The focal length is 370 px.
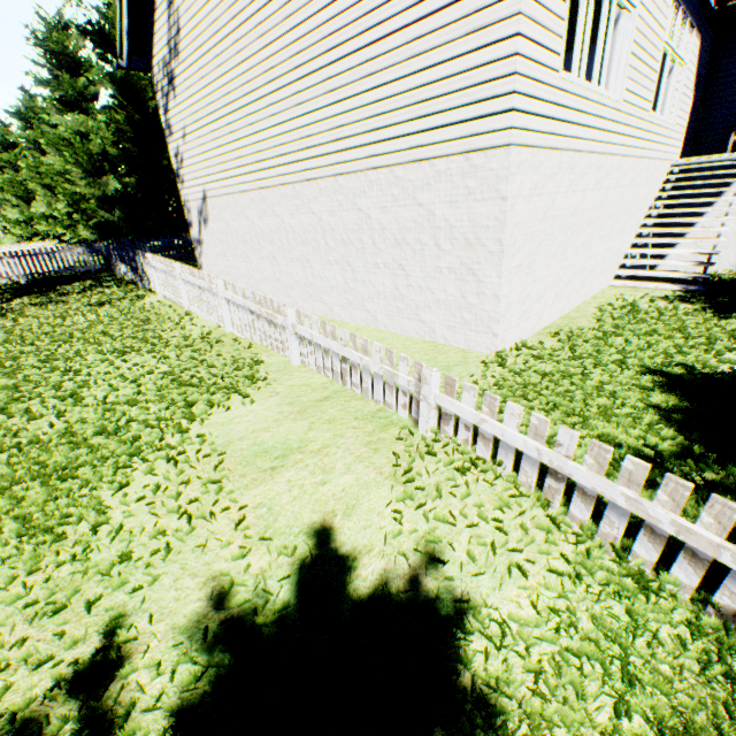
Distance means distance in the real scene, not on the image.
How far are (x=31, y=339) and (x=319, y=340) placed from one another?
7.08 metres

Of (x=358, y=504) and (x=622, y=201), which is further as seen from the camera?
(x=622, y=201)

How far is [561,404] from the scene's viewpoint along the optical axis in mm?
3865

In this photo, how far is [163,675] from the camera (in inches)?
81.1

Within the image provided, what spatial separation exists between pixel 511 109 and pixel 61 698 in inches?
239

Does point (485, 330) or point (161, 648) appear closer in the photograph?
point (161, 648)

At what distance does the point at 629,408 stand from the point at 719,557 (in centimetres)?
202

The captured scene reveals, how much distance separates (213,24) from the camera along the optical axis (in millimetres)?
7285

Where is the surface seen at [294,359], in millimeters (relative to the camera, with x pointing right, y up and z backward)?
(-1087, 128, -5477)

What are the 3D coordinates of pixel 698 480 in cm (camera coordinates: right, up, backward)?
(256, -87, -285)

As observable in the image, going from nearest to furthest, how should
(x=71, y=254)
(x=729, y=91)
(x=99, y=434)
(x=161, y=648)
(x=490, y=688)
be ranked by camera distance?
(x=490, y=688)
(x=161, y=648)
(x=99, y=434)
(x=729, y=91)
(x=71, y=254)

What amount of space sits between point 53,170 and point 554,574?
38341mm

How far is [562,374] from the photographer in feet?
15.1

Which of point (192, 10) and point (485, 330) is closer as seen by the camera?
point (485, 330)

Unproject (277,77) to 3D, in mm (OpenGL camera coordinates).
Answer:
(-1599, 5144, -6520)

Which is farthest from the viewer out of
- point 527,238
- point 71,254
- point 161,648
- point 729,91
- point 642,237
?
point 71,254

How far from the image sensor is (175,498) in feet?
10.3

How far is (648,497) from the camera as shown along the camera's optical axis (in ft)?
9.12

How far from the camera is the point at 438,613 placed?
7.77ft

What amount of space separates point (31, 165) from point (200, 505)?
3939 centimetres

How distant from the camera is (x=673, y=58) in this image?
8266mm

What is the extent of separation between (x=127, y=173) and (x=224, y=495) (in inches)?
1193

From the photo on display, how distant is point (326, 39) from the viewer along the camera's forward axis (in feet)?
18.2
